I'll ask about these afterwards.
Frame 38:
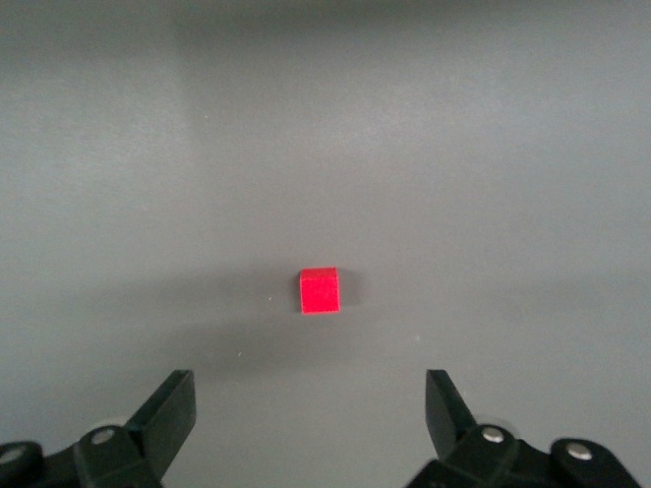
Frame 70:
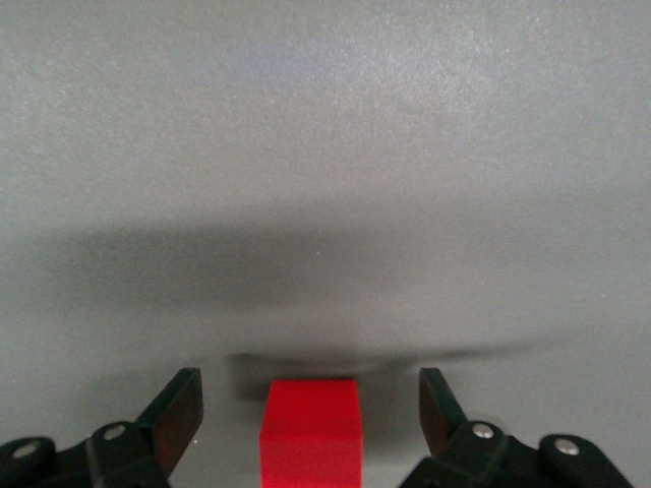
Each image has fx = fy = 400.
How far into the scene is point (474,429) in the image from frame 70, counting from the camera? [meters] 0.105
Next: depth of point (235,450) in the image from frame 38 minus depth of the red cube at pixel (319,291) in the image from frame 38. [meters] 0.066
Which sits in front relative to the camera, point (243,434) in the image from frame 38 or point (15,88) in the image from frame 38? point (15,88) in the image from frame 38
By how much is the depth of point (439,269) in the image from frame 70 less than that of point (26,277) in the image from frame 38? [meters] 0.233
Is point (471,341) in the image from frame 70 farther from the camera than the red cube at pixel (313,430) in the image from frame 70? Yes
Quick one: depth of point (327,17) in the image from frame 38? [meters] 0.357
